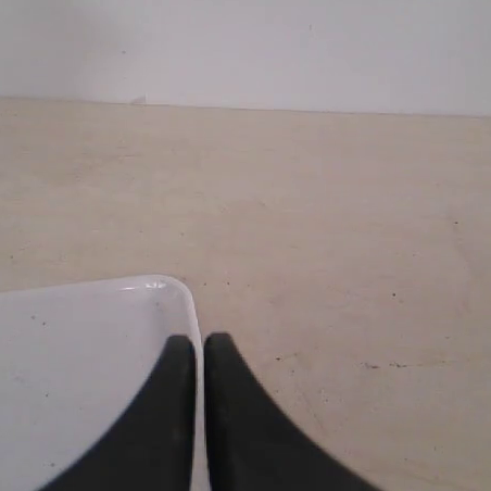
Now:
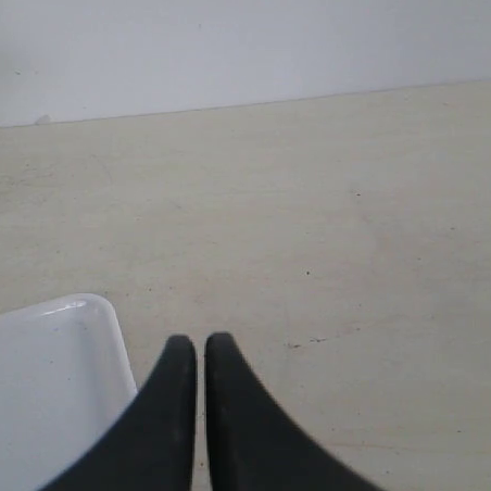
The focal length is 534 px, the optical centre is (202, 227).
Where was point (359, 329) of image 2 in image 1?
[443, 362]
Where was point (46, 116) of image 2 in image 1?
[142, 98]
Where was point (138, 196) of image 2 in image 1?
[224, 188]
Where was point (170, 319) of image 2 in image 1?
[245, 316]
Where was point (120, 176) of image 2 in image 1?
[208, 166]
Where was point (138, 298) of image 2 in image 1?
[215, 289]
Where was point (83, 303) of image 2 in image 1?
[162, 285]
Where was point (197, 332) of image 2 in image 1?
[272, 334]
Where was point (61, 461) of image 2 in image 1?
hidden
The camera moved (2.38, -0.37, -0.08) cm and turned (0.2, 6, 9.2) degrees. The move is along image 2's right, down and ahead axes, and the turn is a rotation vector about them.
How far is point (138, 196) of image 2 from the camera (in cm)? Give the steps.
In image 1: (224, 188)
Lens distortion: small
Corrected for the turn = (224, 188) rotated by (-0.2, -6, -9.2) degrees = (162, 191)
Disparity in x = 162 − 138 = 24 px
Pixels from centre = 162 − 202 = -40 px
Depth = (focal length × move right − pixels from centre × move ahead) ÷ disparity = (534 × 2.38 − (-40) × (-0.08)) ÷ 24 = (1270.92 − 3.2) ÷ 24 = 1267.72 ÷ 24 = 52.8 cm
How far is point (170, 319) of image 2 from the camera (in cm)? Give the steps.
In image 1: (245, 316)
Lens distortion: small
Corrected for the turn = (245, 316) rotated by (-0.2, -6, -9.2) degrees = (203, 314)
Disparity in x = 203 − 170 = 33 px
Pixels from centre = 203 − 202 = 1 px
Depth = (focal length × move right − pixels from centre × move ahead) ÷ disparity = (534 × 2.38 − 1 × (-0.08)) ÷ 33 = (1270.92 − (-0.08)) ÷ 33 = 1271 ÷ 33 = 38.5 cm
